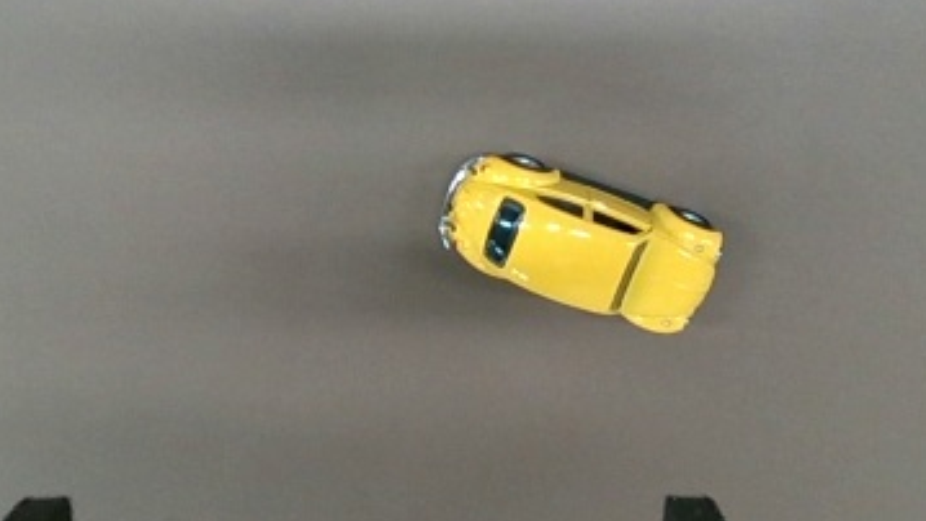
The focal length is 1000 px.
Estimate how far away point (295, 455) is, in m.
0.44
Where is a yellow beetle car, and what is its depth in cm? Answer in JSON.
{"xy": [584, 243], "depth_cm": 36.7}
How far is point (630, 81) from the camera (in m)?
0.39
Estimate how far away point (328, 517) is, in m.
0.45
